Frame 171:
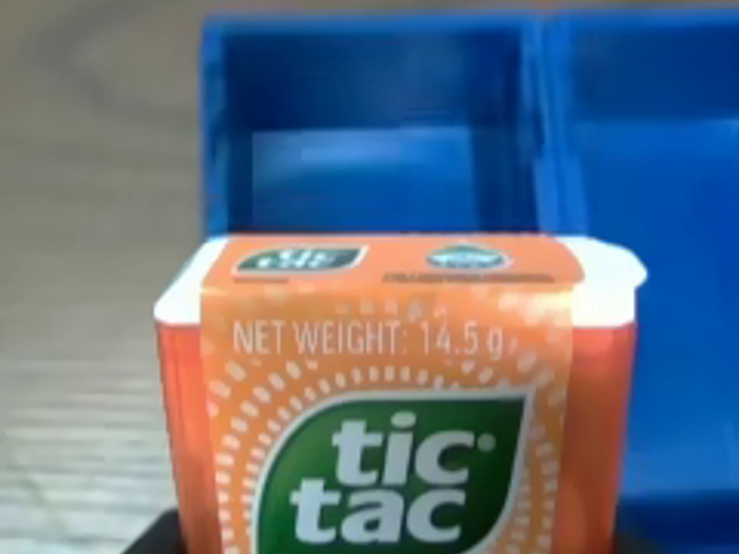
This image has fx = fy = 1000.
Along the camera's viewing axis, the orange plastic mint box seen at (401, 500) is 74 millimetres out.
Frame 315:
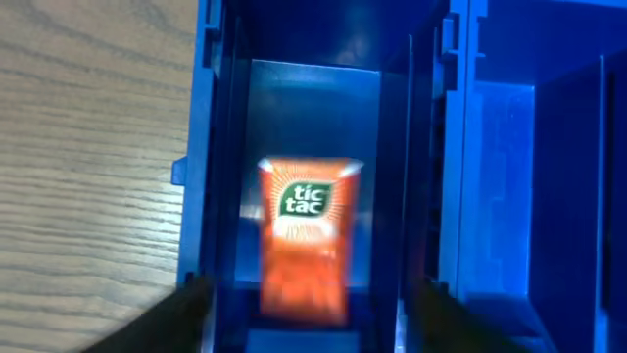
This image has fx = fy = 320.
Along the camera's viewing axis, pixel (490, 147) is 200 millimetres out.
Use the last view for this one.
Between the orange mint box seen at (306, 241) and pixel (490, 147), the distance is 137 millimetres.
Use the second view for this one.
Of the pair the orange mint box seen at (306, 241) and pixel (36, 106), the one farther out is pixel (36, 106).
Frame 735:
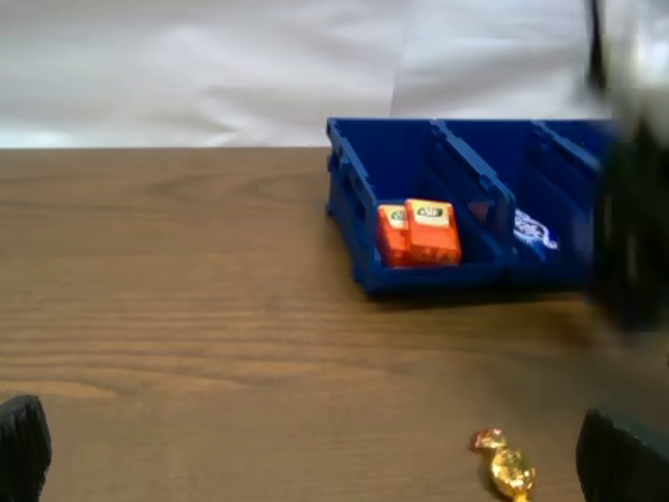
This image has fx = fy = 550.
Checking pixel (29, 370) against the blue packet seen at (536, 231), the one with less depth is pixel (29, 370).
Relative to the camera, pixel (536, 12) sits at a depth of 575 millimetres.
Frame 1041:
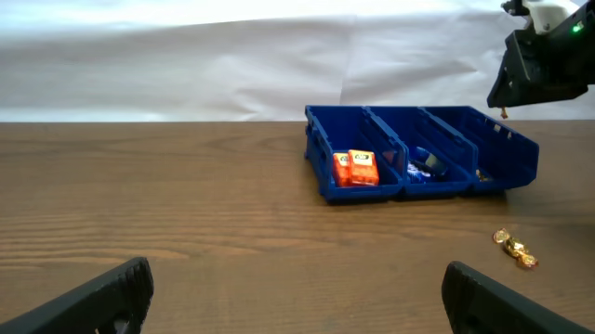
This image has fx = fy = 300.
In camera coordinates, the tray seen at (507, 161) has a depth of 441 millimetres.
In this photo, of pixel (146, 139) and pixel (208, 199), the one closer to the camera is pixel (208, 199).
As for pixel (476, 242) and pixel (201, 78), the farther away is pixel (201, 78).
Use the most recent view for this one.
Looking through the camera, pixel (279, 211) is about 382 millimetres away.
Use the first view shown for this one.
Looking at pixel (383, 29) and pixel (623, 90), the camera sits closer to pixel (383, 29).
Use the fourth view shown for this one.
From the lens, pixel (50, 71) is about 518 millimetres away.
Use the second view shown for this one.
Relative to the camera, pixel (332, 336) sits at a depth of 157 millimetres.
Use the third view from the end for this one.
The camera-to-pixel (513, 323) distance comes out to 184 millimetres.
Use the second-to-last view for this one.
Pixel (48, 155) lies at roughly 550 millimetres from the camera.
